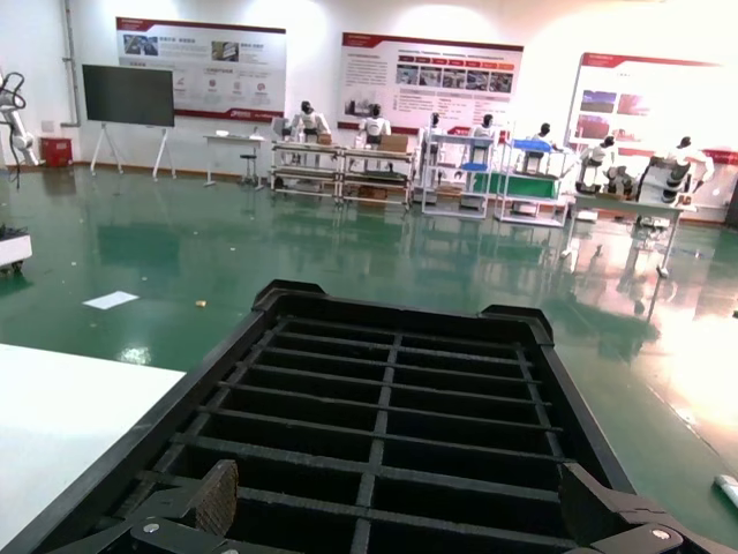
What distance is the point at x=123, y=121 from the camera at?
Roughly 639.4cm from the viewpoint.
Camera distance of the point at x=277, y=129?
645.2cm from the camera.
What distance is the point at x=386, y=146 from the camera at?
Roughly 602.6cm.
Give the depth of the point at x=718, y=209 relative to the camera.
Its depth is about 637.8cm.
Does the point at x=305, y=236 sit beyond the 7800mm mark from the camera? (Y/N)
N
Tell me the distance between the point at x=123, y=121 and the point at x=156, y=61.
Best guess: 99.4cm.
